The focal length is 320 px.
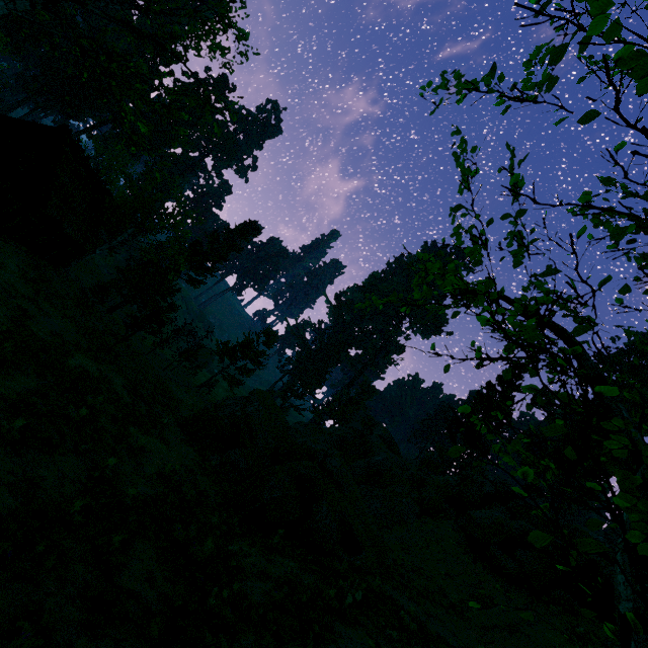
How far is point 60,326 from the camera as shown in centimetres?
1861

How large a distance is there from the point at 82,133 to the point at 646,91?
270 feet

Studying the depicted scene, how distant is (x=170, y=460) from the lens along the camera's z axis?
13.5m

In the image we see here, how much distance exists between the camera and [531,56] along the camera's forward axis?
304cm

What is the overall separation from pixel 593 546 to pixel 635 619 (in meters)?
0.37

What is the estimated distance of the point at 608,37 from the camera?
6.39 ft

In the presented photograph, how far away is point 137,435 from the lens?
12750mm

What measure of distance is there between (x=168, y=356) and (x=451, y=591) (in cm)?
5150

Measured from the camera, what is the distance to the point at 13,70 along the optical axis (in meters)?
76.6

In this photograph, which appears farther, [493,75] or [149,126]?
[149,126]

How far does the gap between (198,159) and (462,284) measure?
8664 centimetres

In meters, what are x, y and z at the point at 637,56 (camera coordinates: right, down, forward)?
(1.88, -1.60, 1.94)

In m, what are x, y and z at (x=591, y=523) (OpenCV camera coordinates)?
(1.43, 1.07, 1.74)

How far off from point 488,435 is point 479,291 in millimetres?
2500

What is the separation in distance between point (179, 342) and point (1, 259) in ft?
181

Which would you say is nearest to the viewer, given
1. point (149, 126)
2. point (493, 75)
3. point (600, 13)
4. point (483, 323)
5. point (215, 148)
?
point (600, 13)

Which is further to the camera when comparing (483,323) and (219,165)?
(219,165)

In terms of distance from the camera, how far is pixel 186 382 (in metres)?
51.0

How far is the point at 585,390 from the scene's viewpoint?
191 centimetres

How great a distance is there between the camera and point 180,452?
15453 mm

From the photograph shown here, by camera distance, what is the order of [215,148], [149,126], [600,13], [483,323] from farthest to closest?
[215,148] → [149,126] → [483,323] → [600,13]

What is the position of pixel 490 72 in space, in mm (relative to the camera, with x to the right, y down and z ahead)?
(1626, -2456, 3162)
